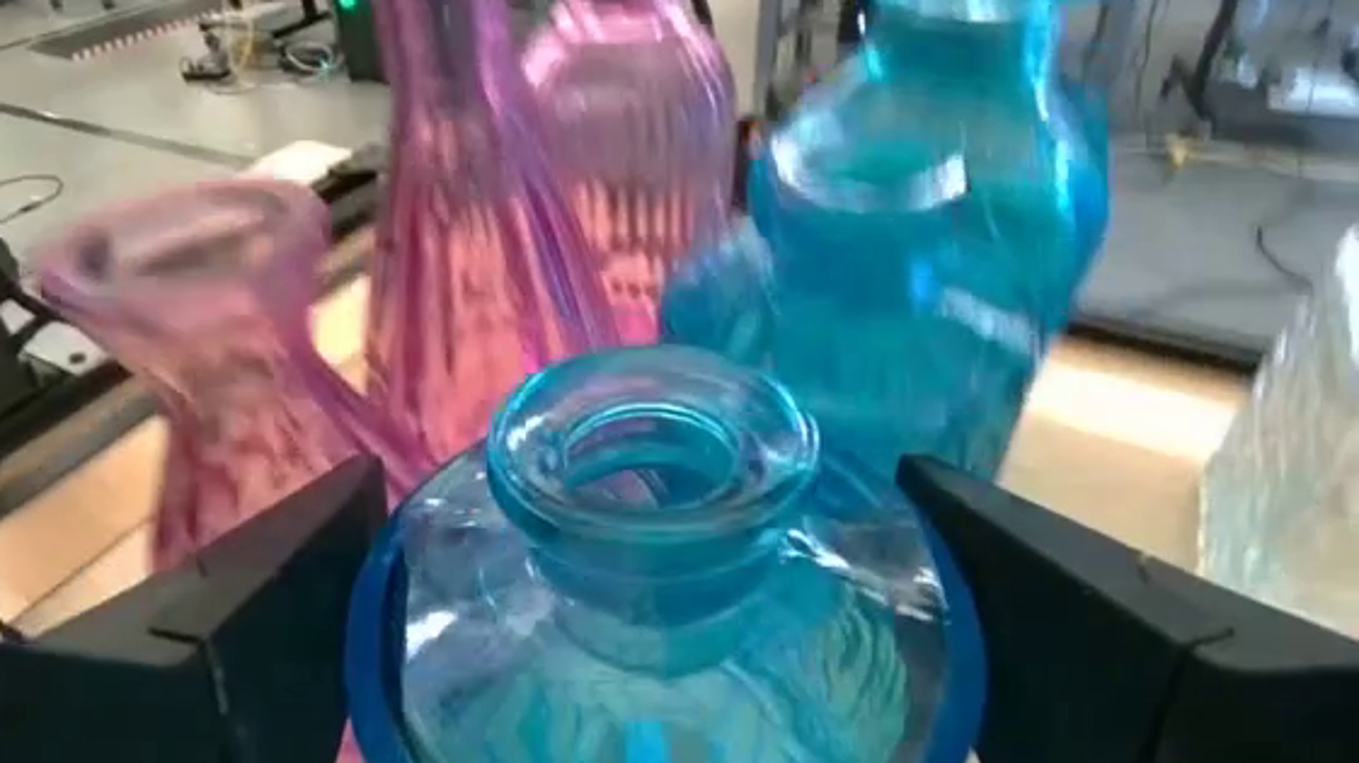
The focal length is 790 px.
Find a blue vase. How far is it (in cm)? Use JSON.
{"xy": [667, 618], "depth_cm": 7.6}
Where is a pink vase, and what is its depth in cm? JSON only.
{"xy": [451, 270], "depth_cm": 15.4}
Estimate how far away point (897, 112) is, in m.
0.15
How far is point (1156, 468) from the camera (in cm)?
40.0
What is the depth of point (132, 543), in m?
0.40
